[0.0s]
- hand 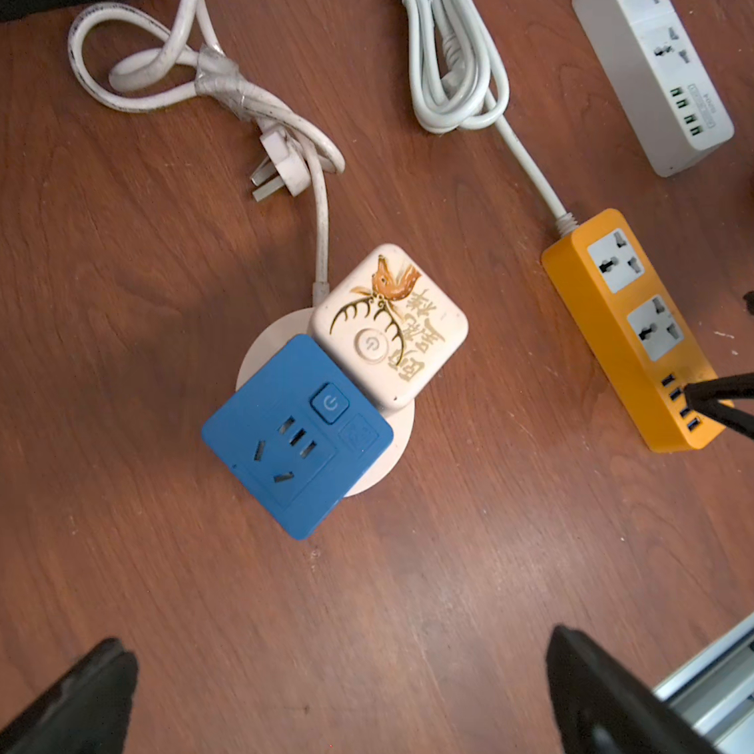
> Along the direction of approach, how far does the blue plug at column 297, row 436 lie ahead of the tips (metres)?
0.095
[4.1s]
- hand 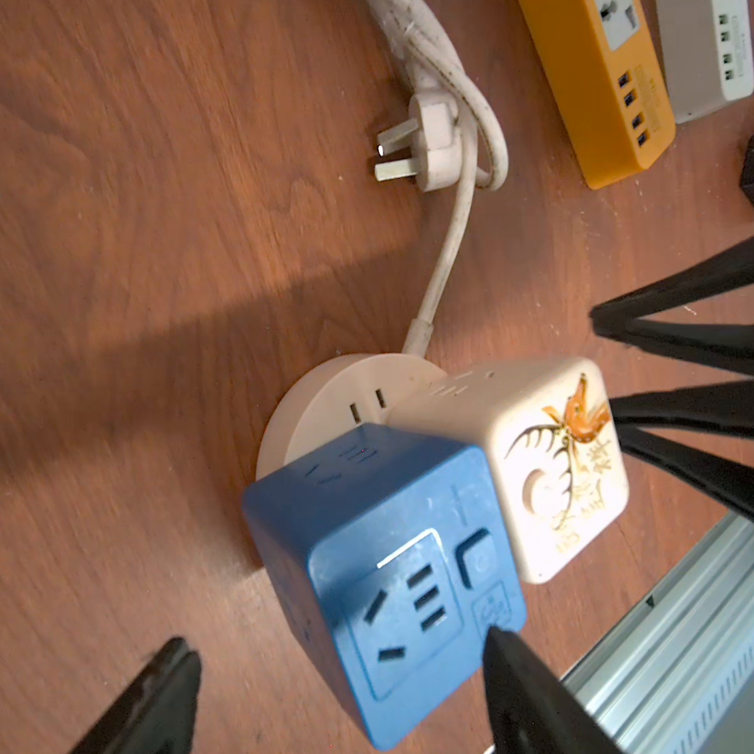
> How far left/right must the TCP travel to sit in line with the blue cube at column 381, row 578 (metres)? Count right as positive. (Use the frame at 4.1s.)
+0.008
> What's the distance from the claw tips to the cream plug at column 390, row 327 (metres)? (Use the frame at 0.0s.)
0.127
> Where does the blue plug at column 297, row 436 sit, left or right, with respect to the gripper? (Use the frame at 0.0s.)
left
